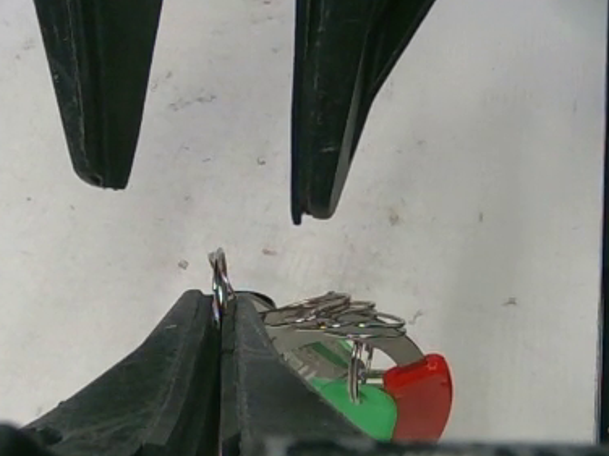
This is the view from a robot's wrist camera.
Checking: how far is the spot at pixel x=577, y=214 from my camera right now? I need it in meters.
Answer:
Around 0.358 meters.
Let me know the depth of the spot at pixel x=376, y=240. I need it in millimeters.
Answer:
353 millimeters or so.
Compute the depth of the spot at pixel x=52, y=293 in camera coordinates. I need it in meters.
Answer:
The depth is 0.342 meters.
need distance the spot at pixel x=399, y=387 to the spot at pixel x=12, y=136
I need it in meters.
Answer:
About 0.319 meters apart.
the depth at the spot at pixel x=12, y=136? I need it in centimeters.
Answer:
Depth: 41.5 centimeters.
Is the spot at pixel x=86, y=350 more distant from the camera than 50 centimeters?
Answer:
nope
